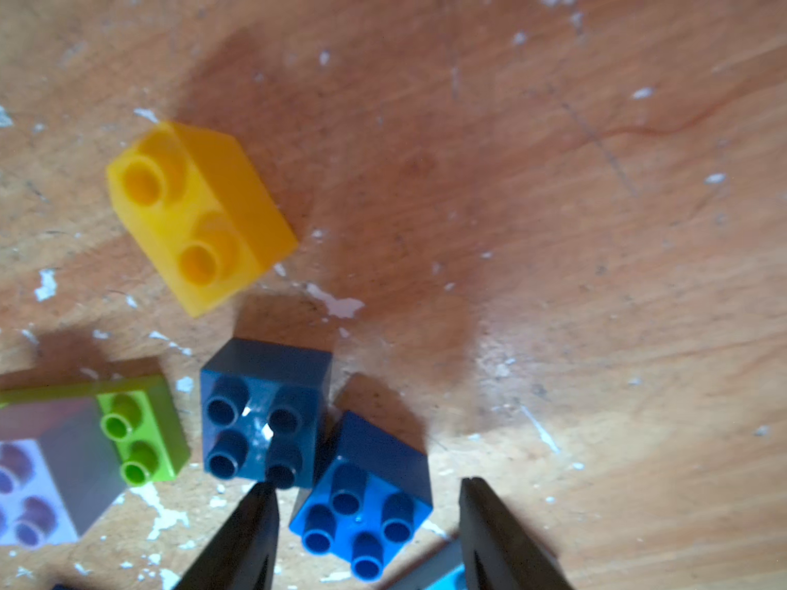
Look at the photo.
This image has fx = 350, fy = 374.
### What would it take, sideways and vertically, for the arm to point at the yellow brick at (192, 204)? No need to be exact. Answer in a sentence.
The end effector points straight at the yellow brick at (192, 204) after shifting 35 mm left and 73 mm up.

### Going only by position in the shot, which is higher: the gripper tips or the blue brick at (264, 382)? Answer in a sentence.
In the shot, the blue brick at (264, 382) appears higher than the gripper tips.

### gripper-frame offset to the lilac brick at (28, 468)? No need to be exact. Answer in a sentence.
The move that takes the tool tip to the lilac brick at (28, 468), in its own frame, is 90 mm left, 11 mm up and 1 mm back.

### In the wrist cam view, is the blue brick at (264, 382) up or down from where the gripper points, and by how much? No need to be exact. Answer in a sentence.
In the gripper's own frame, the blue brick at (264, 382)'s up/down displacement from the approach line is 31 mm up.

